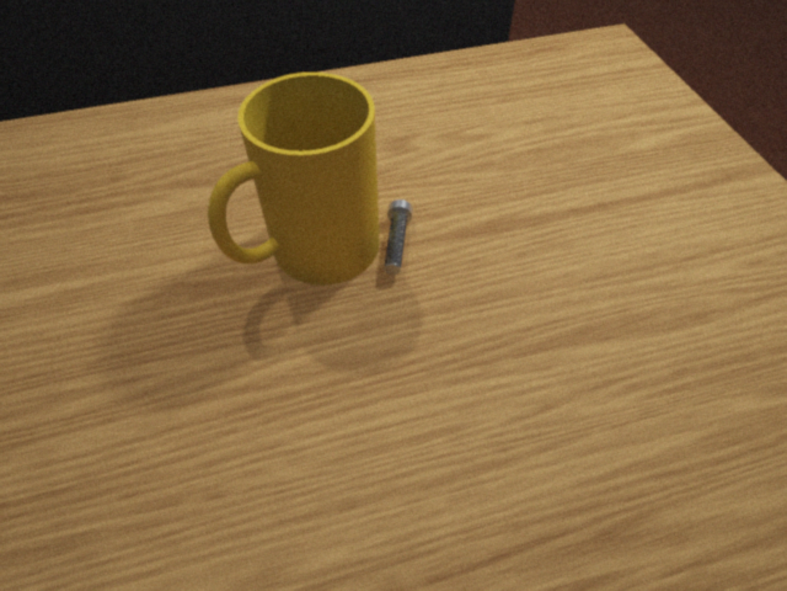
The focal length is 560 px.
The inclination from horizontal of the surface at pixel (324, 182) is 90°.
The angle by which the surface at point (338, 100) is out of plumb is 0°.
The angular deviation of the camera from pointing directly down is 37°.
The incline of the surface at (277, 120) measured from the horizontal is 90°.
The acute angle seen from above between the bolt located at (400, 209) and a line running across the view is 84°.
